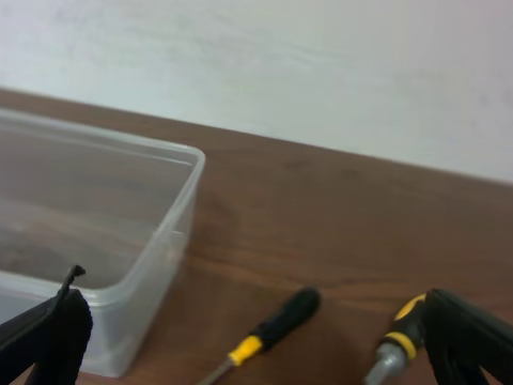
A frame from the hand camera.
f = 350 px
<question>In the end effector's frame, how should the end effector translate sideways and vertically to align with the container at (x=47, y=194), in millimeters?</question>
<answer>left: 213, then down: 79</answer>
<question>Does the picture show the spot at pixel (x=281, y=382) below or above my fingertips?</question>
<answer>below</answer>
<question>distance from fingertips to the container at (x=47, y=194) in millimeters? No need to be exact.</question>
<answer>338</answer>
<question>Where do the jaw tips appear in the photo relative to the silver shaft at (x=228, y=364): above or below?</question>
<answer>above</answer>
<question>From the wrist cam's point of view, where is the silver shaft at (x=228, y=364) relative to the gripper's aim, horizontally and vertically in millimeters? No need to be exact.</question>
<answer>left: 18, then down: 149</answer>
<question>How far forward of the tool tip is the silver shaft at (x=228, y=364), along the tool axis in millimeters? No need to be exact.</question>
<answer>105</answer>
